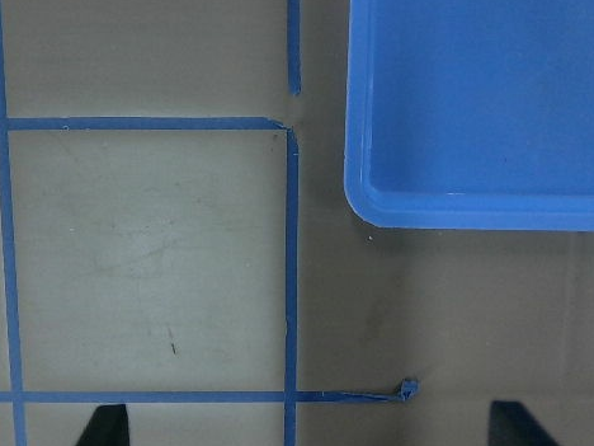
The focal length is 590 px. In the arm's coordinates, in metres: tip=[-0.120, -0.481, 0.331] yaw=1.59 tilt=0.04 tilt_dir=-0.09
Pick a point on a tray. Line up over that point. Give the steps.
Tray: pixel (509, 65)
Going straight down, the gripper lands at: (282, 208)
Offset right in the picture ~ 0.184 m
Offset up in the picture ~ 0.116 m
Picture right, in the arm's axes = (cos(yaw), sin(yaw)) = (cos(1.59), sin(1.59)) = (-0.019, 1.000)
Picture up, in the arm's axes = (-sin(yaw), cos(yaw)) = (-1.000, -0.019)
Move = offset right * picture right + offset up * picture up = 0.184 * (-0.019, 1.000) + 0.116 * (-1.000, -0.019) = (-0.119, 0.182) m
New position = tip + move = (-0.120, -0.481) + (-0.119, 0.182) = (-0.239, -0.299) m
Length of the move = sqrt((-0.119)**2 + 0.182**2) = 0.217 m
Lined up before moving (within 0.02 m)? 0.217 >= 0.02, so no
